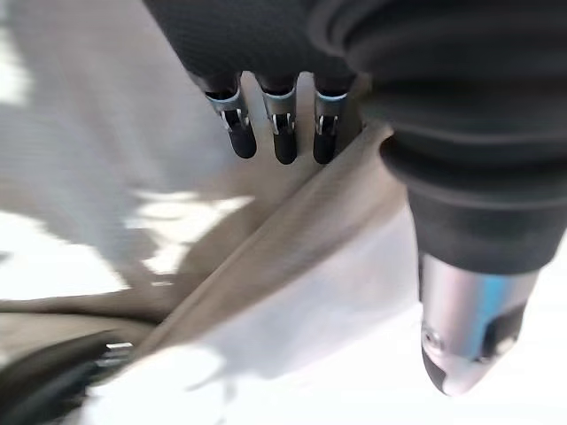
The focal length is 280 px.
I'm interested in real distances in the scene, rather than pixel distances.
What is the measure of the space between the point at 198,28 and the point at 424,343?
0.348 feet

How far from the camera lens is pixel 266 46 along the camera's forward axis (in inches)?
2.59

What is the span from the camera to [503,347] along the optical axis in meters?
0.076

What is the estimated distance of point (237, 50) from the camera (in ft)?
0.226

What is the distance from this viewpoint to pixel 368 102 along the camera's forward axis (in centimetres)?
6.3

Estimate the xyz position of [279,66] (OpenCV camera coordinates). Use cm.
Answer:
(-0.3, -4.2, 7.2)

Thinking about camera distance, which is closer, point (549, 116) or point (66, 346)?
point (549, 116)

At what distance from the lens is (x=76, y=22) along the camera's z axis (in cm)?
13.2

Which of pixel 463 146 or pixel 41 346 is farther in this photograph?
pixel 41 346

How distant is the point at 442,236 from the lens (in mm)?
67

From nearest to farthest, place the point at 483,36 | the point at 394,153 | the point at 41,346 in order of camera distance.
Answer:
1. the point at 483,36
2. the point at 394,153
3. the point at 41,346

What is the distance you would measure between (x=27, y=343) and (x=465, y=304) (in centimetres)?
26.4

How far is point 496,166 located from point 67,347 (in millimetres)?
260

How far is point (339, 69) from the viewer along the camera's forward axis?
7.1 cm

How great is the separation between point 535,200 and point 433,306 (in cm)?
3.9

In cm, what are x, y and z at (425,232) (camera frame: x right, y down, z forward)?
(3.5, 0.1, 7.1)

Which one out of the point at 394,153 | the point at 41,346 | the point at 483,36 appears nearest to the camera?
the point at 483,36

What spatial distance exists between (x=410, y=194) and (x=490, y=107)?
0.027 m

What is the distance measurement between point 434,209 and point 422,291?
1.21 inches

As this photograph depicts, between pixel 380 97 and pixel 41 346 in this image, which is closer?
pixel 380 97

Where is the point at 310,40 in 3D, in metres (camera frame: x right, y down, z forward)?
(0.005, -0.041, 0.061)

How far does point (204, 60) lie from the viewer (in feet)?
0.246

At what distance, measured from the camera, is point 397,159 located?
0.215 feet
